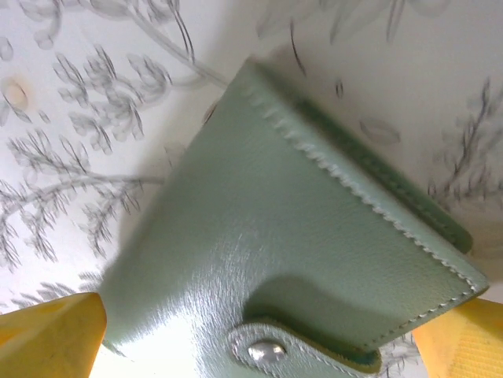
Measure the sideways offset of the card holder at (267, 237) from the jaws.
0.2 cm right, more or less.
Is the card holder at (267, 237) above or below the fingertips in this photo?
In the photo, the card holder at (267, 237) is above the fingertips.
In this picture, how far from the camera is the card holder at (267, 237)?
I'd say 6.9 cm.
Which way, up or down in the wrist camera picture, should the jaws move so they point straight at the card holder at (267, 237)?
Shift up, then it points at the card holder at (267, 237).
